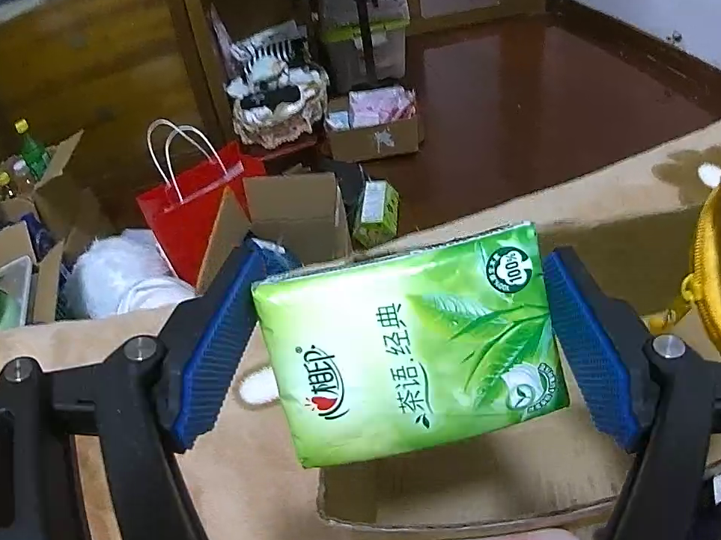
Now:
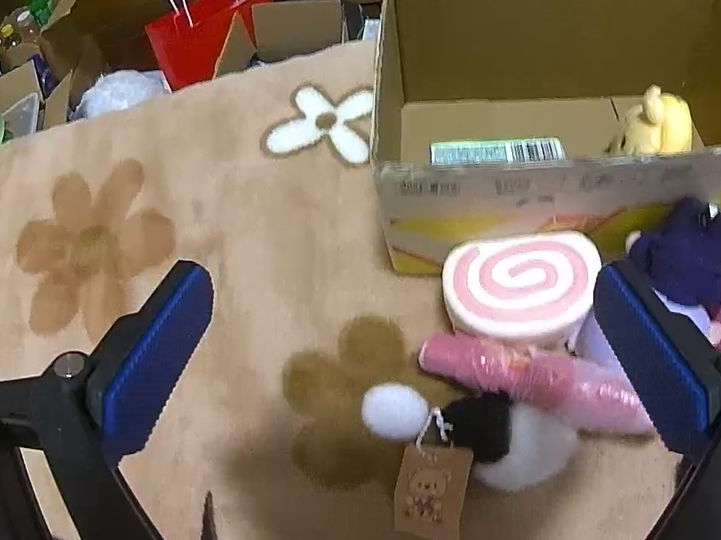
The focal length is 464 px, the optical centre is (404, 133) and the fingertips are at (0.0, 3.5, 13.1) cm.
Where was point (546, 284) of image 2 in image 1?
out of view
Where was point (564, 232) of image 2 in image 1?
[547, 531]
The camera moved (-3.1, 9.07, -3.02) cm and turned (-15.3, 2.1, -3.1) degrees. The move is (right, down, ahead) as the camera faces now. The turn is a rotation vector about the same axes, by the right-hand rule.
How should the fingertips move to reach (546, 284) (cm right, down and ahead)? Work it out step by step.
Same point in image 1: out of view, so can't triangulate
Estimated depth ≈ 20.7 cm
Right of the camera ≈ 6.9 cm
Down from the camera ≈ 7.3 cm
From the fingertips = (right, down, depth) - fingertips = (6.9, 7.3, 20.7) - (0.0, 3.5, 13.1) = (6.9, 3.8, 7.6) cm
Between the fingers? no
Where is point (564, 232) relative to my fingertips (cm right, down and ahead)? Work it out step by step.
Same point in image 1: (547, 531)
Lens distortion: too large to triangulate
Estimated depth ≈ 22.3 cm
Right of the camera ≈ 8.2 cm
Down from the camera ≈ 5.1 cm
From the fingertips = (right, down, depth) - fingertips = (8.2, 5.1, 22.3) - (0.0, 3.5, 13.1) = (8.2, 1.6, 9.2) cm
Between the fingers? no
